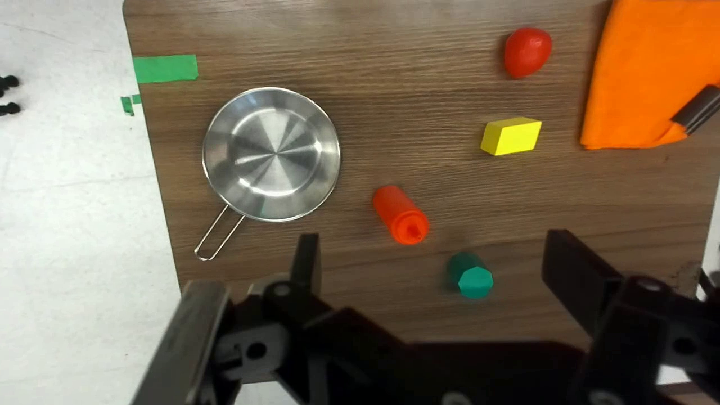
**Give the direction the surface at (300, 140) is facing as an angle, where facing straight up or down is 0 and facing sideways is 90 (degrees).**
2 degrees.

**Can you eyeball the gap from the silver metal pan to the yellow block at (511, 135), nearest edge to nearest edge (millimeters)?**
153 millimeters.

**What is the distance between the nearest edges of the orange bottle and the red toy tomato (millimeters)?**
163 millimeters.

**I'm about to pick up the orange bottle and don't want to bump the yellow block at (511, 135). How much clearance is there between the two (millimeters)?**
97 millimeters.

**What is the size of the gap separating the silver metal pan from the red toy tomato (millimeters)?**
186 millimeters.

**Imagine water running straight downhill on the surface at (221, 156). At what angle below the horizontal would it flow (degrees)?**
36 degrees.

